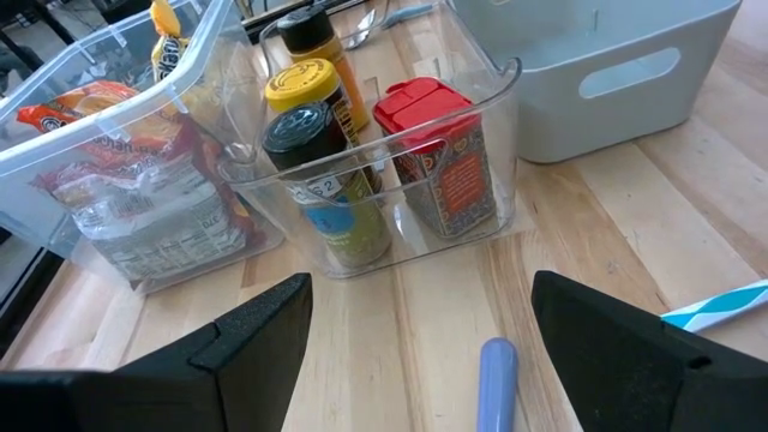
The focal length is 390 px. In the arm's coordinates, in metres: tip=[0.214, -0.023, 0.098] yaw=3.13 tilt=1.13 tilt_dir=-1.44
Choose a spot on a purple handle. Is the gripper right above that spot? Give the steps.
Purple handle: pixel (498, 372)
Spot straight below the gripper: (480, 414)
Offset right in the image ≈ 0.013 m
Offset up in the image ≈ 0.018 m
Image right, in the arm's axes = (cos(yaw), sin(yaw)) = (cos(3.13), sin(3.13)) = (-1.000, 0.012)
Image up, in the arm's axes = (-sin(yaw), cos(yaw)) = (-0.012, -1.000)
Move = offset right × image right + offset up × image up = 0.013 × (-1.000, 0.012) + 0.018 × (-0.012, -1.000) = (-0.013, -0.018) m
Target = tip + move = (0.214, -0.023) + (-0.013, -0.018) = (0.201, -0.041) m
Distance to move = √((-0.013)² + (-0.018)²) = 0.022 m
Lined up (within 0.02 m)? 0.022 ≥ 0.02, so no
